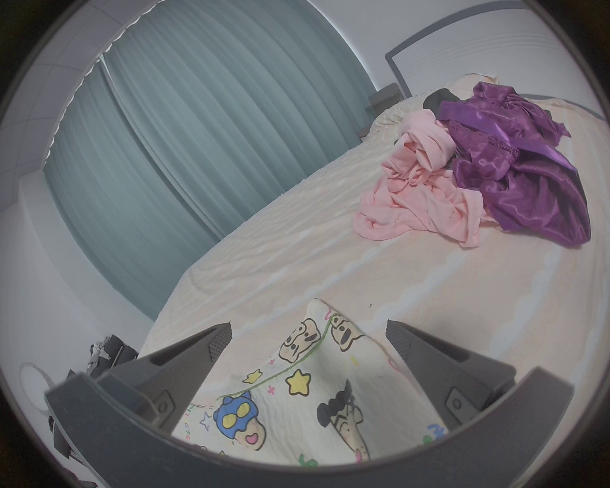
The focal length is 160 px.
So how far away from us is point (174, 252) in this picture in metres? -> 1.263 meters
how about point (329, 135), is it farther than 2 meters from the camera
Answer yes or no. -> No
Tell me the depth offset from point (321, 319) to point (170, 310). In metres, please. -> 0.392 meters
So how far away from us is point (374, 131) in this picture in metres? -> 0.816 meters
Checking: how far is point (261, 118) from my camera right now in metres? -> 0.964 meters
